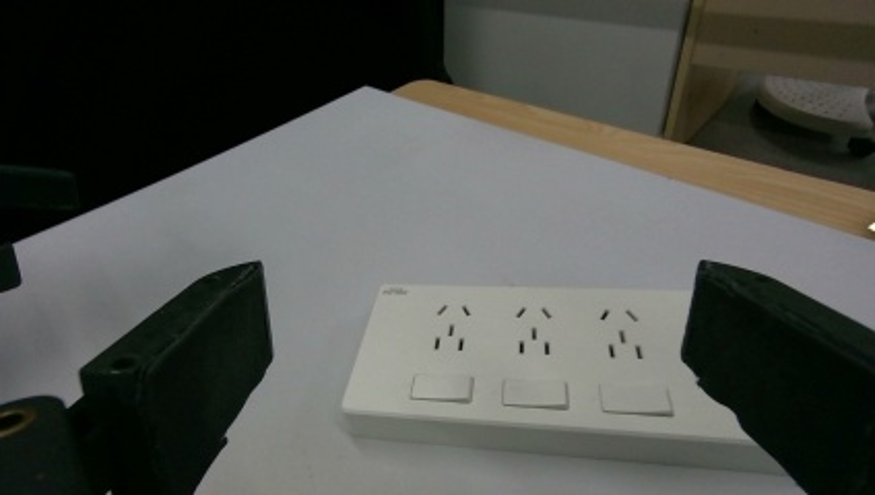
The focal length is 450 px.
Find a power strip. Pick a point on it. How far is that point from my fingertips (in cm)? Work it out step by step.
Where the fingertips would meet: at (472, 273), depth ~ 11.2 cm
Power strip: at (514, 368), depth ~ 21.9 cm
Ahead = object depth - fingertip depth = 21.9 - 11.2 = 10.7 cm
Right of the fingertips ~ 2.9 cm
Down from the fingertips ~ 5.3 cm
Total distance = sqrt(ahead**2 + right**2 + down**2) = sqrt(10.7**2 + 2.9**2 + 5.3**2) = 12.3 cm
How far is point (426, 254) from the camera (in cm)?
32.9
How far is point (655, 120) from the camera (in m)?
1.394
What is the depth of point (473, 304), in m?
0.254
